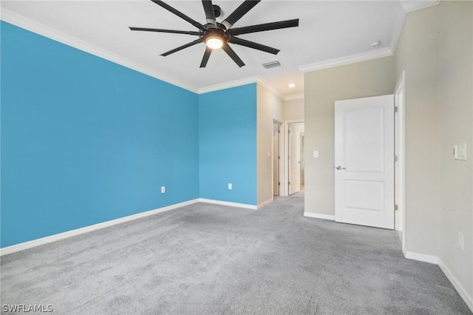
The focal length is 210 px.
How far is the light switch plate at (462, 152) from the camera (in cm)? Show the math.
Endpoints: (462, 143), (462, 160)
Real span ~ 13.5 cm
Span in pixels = 160 - 143 = 17 px
Distance from the camera = focal length * real span / span in pixels = 210 * 13.5 / 17 = 166.8 cm
